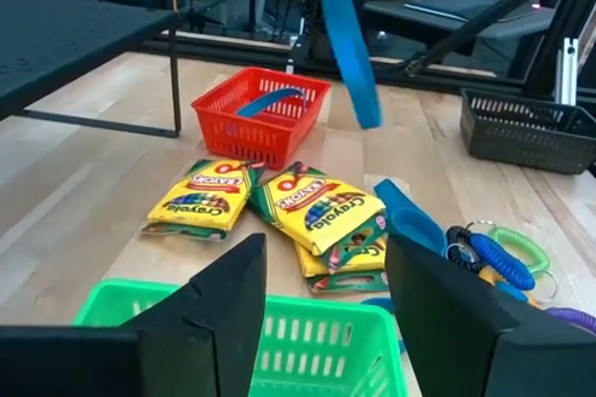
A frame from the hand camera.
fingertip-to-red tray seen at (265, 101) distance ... 14.8 inches.
